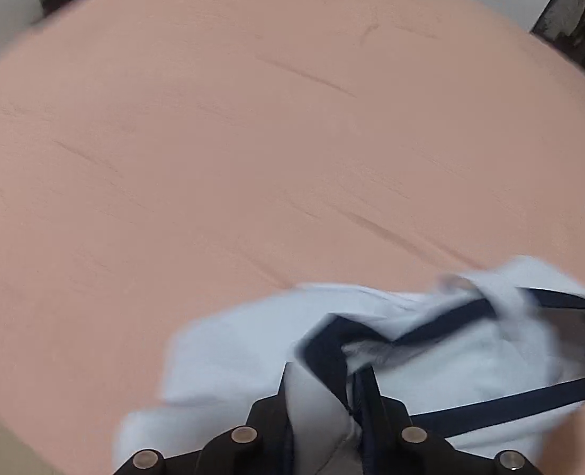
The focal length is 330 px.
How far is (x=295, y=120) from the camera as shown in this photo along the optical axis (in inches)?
12.61

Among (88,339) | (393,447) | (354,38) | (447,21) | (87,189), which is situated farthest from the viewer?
(447,21)

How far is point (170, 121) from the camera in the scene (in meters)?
0.307

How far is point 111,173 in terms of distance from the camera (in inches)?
10.66

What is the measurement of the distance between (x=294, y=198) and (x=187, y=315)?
0.127 m

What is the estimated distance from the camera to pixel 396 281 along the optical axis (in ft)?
0.793

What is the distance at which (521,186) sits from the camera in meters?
0.321

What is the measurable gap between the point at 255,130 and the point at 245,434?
0.924 feet

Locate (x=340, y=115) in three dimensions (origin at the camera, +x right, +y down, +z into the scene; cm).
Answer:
(4.9, -13.3, 33.3)

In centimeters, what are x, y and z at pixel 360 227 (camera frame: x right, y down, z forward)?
(5.5, -0.9, 26.3)

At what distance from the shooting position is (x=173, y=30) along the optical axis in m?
0.418

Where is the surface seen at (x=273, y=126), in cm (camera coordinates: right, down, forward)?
(-2.0, -11.1, 31.2)

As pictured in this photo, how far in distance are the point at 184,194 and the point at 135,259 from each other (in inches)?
2.68

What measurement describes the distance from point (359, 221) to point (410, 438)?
20.9cm

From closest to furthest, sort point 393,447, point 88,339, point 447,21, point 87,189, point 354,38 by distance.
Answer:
1. point 393,447
2. point 88,339
3. point 87,189
4. point 354,38
5. point 447,21

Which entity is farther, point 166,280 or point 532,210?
point 532,210

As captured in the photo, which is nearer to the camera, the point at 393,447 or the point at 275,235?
the point at 393,447

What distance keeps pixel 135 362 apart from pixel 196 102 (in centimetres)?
26.4

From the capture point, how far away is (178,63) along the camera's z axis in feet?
1.201

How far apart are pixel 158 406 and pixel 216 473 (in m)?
0.148

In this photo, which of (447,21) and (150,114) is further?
(447,21)

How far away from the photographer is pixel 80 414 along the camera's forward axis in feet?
0.556

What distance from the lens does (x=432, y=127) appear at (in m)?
0.347
